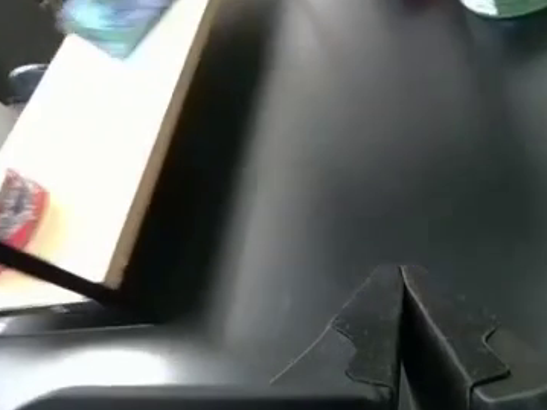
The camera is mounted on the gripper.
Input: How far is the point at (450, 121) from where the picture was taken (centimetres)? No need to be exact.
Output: 26
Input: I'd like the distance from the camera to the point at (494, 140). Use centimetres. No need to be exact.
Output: 24
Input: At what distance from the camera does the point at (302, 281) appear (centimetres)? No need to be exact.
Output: 27
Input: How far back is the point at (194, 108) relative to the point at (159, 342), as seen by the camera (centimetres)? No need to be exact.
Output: 11
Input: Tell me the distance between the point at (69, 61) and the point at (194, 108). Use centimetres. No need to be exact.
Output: 15
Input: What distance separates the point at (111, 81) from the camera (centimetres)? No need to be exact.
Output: 42
